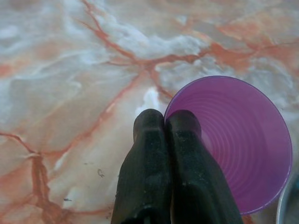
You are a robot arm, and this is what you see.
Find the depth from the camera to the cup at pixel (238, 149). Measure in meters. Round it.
About 0.14 meters
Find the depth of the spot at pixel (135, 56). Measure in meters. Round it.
About 0.24 meters
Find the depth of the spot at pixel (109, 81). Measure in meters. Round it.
About 0.21 meters
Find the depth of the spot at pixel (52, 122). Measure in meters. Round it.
About 0.18 meters
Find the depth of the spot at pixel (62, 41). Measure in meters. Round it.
About 0.23 meters
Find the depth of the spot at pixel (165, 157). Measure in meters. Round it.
About 0.06 meters
